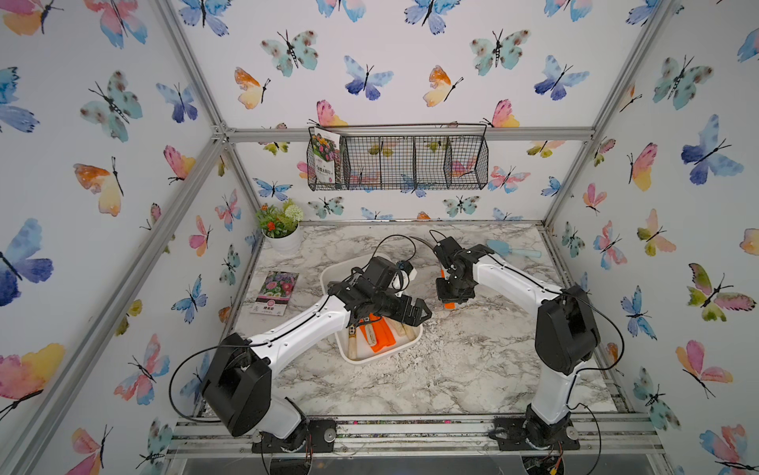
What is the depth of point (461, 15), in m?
0.735
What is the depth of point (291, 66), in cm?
82.6
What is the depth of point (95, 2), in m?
0.581
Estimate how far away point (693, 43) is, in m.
0.751
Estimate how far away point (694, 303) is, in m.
0.654
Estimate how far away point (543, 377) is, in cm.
59.6
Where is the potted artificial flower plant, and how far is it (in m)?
(280, 228), 1.022 m
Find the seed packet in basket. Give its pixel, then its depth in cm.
(326, 145), 88.7 cm
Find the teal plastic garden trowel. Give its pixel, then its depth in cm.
(503, 248), 114.9 cm
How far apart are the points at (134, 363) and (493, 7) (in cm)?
117.6
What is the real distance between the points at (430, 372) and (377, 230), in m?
0.590
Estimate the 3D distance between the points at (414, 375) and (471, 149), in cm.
72.2
